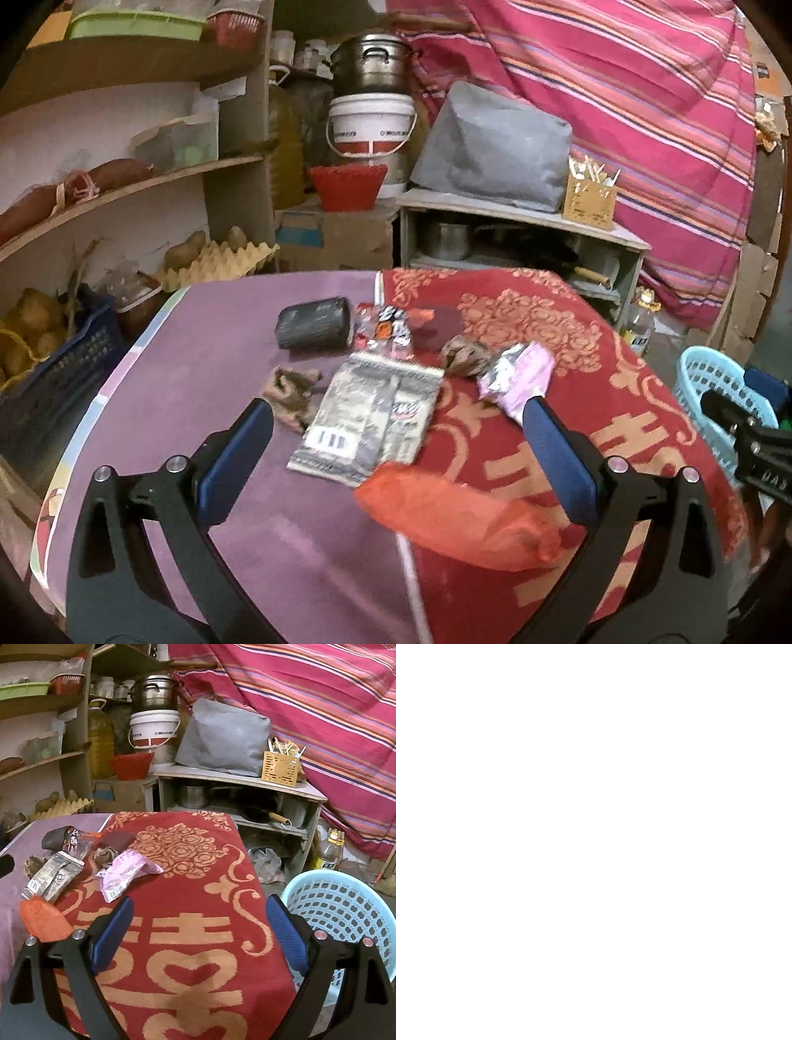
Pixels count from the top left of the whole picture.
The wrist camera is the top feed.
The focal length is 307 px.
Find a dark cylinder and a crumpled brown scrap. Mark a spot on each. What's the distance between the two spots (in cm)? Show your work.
Dark cylinder: at (315, 330), depth ≈ 31.3 cm
Crumpled brown scrap: at (292, 392), depth ≈ 23.9 cm
Difference in the image plane ≈ 4.8 cm
Depth difference = 31.3 - 23.9 = 7.4 cm
Distance = √(difference in the image plane² + depth difference²) = √(4.8² + 7.4²) = 8.8 cm
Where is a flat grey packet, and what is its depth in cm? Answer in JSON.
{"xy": [371, 422], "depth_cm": 22.9}
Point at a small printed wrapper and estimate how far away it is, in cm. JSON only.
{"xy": [389, 330], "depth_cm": 28.7}
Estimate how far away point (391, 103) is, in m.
0.82
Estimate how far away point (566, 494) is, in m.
0.07
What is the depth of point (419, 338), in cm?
34.4
